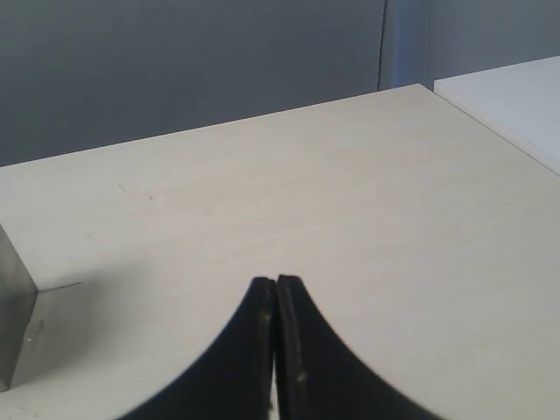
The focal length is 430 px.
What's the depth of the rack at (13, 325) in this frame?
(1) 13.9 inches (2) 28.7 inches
(1)
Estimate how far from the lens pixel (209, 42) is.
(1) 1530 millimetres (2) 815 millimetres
(2)
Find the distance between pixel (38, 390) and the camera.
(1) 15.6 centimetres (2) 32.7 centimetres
(2)
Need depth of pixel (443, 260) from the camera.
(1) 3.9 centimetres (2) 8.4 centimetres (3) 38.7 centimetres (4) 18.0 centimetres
(3)
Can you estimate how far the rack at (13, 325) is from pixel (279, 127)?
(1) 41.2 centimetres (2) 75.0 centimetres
(1)
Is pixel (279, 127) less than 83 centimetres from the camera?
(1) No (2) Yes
(2)
